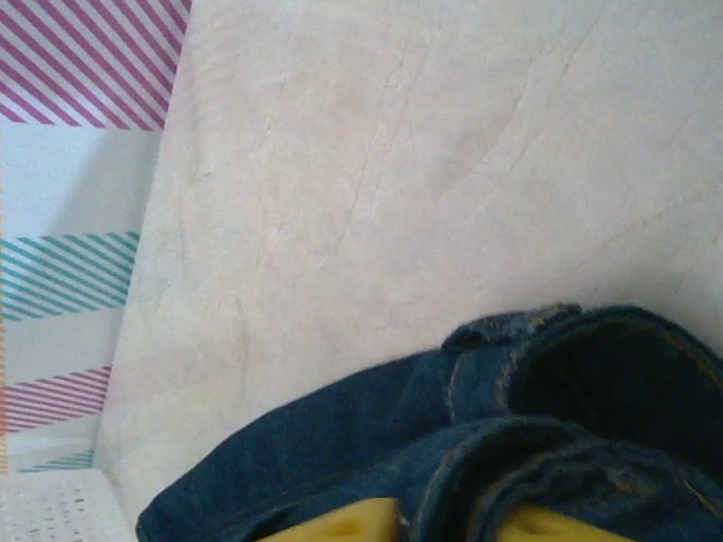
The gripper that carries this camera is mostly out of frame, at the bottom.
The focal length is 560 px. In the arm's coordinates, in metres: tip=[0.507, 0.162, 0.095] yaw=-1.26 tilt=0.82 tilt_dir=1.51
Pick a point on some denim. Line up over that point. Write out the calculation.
Denim: pixel (601, 416)
Where the gripper would land: (627, 422)
Offset right in the image ≈ -0.006 m
Offset up in the image ≈ 0.000 m
Image right, in the arm's axes = (cos(yaw), sin(yaw)) = (cos(-1.26), sin(-1.26)) = (0.306, -0.952)
Image up, in the arm's axes = (-sin(yaw), cos(yaw)) = (0.952, 0.306)
Move = offset right × image right + offset up × image up = -0.006 × (0.306, -0.952) + 0.000 × (0.952, 0.306) = (-0.002, 0.006) m
Target = tip + move = (0.507, 0.162) + (-0.002, 0.006) = (0.505, 0.168) m
Distance to move = √((-0.002)² + 0.006²) = 0.006 m
Lined up before moving (within 0.02 m)? 0.006 < 0.02, so yes
